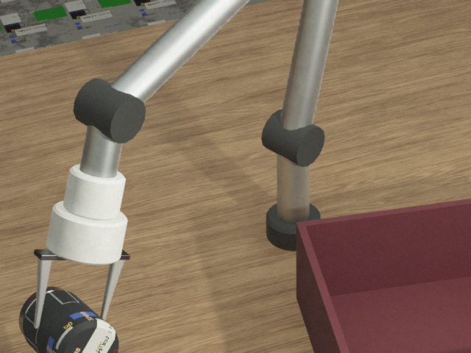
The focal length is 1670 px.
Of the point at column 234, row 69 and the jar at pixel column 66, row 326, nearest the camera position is the jar at pixel column 66, row 326.
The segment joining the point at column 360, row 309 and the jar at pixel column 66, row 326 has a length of 40 cm.
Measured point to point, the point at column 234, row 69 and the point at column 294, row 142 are 45 cm apart.
